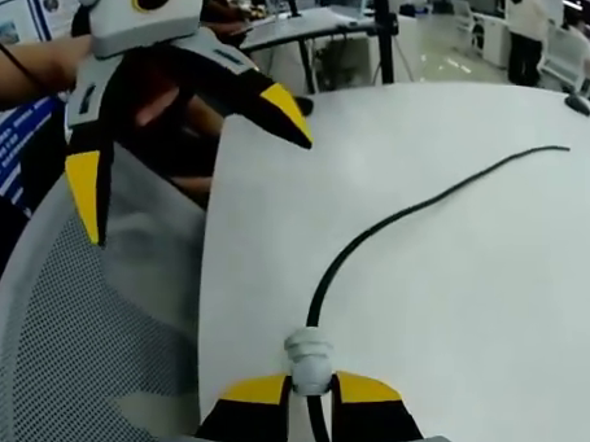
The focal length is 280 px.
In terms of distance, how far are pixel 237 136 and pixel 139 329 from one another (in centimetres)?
35.9

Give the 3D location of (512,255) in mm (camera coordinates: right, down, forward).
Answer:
(223, 31, 215)

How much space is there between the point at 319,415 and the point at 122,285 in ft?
0.707

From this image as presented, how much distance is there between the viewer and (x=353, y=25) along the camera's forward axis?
16.62 inches

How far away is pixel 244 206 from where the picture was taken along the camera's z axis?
334 millimetres

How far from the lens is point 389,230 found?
0.269 metres

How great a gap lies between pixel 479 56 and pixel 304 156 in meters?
4.729

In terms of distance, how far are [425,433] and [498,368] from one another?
0.262ft

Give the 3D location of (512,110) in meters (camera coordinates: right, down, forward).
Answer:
(0.453, -0.245, 0.408)

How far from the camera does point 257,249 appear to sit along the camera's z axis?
283 millimetres

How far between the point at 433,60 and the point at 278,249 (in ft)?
13.255

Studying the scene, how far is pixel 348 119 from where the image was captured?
43.7cm

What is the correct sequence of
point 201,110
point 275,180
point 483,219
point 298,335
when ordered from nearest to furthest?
1. point 298,335
2. point 483,219
3. point 275,180
4. point 201,110

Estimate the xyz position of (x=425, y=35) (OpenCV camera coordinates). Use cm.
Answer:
(227.6, -336.1, 365.6)

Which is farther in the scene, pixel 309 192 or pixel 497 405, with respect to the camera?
pixel 309 192

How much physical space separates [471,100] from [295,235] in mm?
481

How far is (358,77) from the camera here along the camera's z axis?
199.9 cm

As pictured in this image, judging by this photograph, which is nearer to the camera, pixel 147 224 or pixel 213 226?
pixel 147 224

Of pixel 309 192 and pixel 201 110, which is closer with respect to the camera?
pixel 309 192

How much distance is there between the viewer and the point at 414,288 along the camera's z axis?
22.0 cm

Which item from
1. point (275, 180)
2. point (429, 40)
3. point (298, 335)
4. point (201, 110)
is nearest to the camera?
point (298, 335)

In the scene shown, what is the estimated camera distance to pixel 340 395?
0.083 meters

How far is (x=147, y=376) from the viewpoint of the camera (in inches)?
7.54
